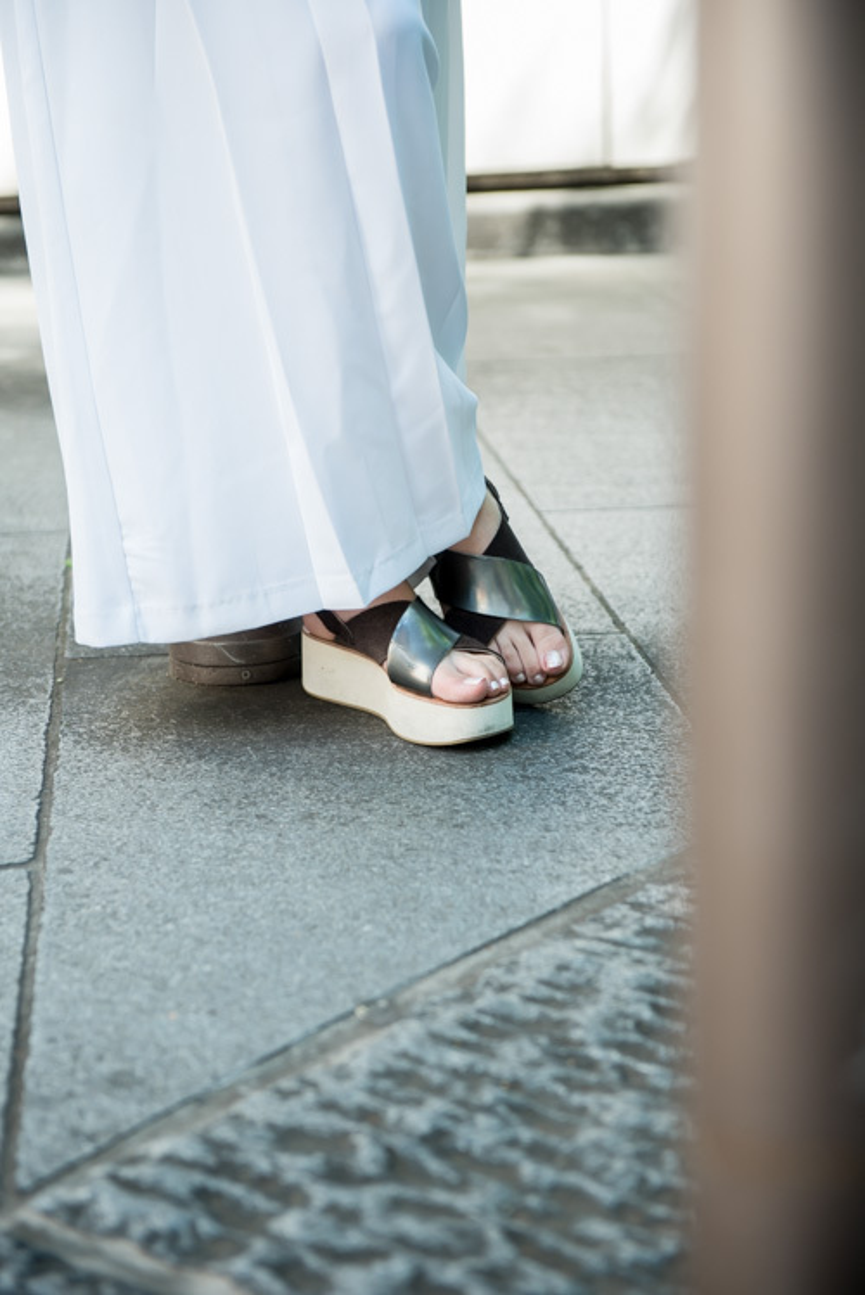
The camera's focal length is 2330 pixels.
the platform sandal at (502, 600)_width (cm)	10
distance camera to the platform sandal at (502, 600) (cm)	220
